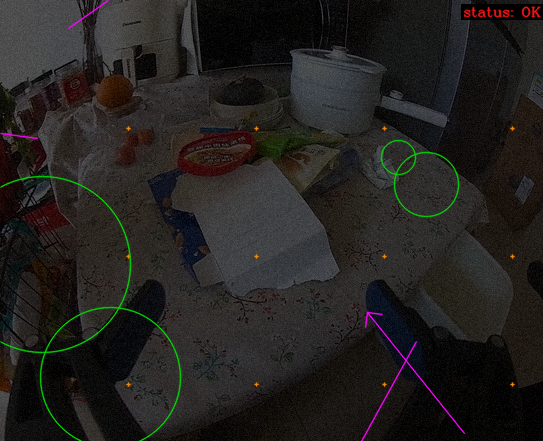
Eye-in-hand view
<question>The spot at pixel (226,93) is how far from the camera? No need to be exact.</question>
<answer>467 millimeters</answer>
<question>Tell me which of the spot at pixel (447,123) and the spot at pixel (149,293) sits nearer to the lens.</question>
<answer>The spot at pixel (149,293)</answer>
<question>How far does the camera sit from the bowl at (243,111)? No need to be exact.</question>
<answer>456 millimeters</answer>
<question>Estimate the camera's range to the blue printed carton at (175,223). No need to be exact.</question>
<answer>286 millimeters</answer>
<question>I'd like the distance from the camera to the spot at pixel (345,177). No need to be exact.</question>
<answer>392 millimeters</answer>
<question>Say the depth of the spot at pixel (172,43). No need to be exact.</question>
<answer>500 millimeters</answer>
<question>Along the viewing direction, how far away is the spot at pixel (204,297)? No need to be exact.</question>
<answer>256 millimeters</answer>
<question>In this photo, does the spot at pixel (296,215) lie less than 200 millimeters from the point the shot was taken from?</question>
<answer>No</answer>
